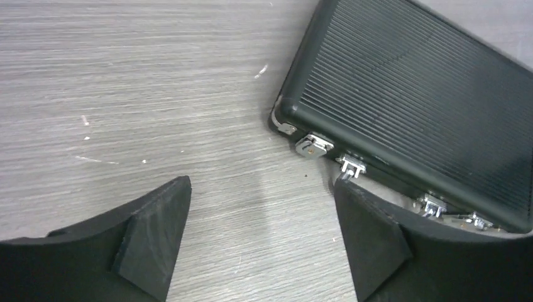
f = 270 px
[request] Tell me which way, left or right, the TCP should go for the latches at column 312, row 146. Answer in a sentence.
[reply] Relative to my fingers, the latches at column 312, row 146 is on my right.
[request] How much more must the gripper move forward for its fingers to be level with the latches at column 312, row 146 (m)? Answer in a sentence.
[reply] Depth-wise, along the approach, the latches at column 312, row 146 lies in front of the fingers by 0.092 meters.
